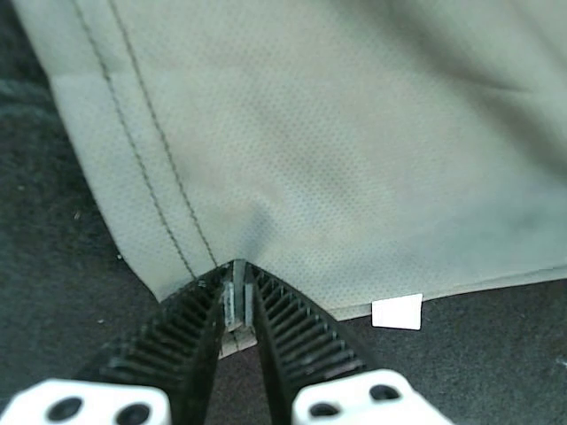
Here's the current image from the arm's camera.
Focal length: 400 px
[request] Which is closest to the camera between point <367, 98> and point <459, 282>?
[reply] point <367, 98>
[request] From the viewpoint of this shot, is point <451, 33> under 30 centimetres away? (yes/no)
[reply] yes
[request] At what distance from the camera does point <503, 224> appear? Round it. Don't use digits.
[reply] eighteen centimetres
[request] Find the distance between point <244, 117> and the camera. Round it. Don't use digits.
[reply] fourteen centimetres
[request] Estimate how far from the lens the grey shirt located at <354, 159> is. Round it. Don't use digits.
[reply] fifteen centimetres
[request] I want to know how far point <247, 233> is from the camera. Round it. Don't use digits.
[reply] fifteen centimetres
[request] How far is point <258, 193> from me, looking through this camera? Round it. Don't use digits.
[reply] fifteen centimetres
